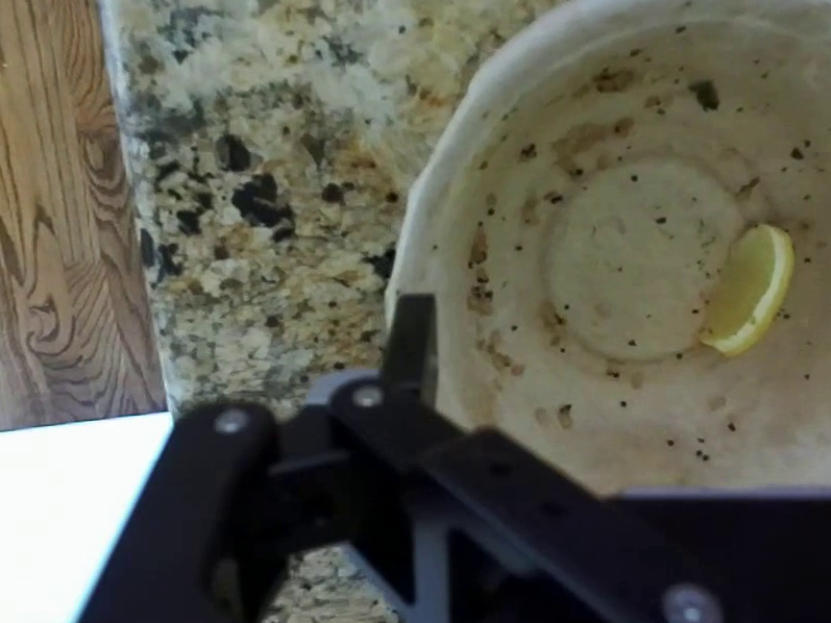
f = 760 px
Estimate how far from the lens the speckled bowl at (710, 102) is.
About 28.6 centimetres.

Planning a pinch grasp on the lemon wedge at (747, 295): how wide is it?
About 2.6 centimetres.

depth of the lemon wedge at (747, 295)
About 29.8 centimetres.

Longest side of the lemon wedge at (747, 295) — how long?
About 5.3 centimetres.

